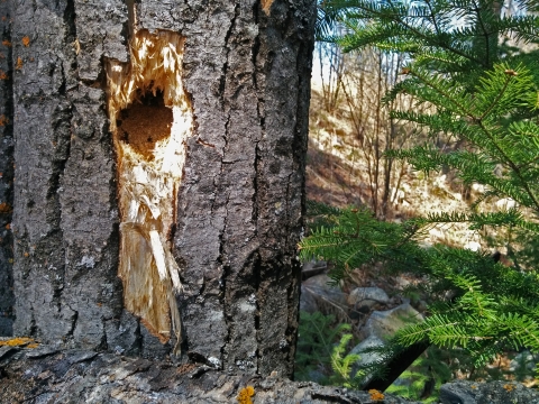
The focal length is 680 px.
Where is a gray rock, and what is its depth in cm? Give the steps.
Location: (390, 321)
Edges: (361, 331), (419, 312)
Apparent span = √((419 - 361)² + (331 - 312)²) = 61 px
True span ≈ 22.0 cm
Distance = focal length × true span / apparent span = 680 × 22.0 / 61 = 245.2 cm
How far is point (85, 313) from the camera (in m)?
1.131
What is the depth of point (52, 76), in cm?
111.1
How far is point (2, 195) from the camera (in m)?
1.228
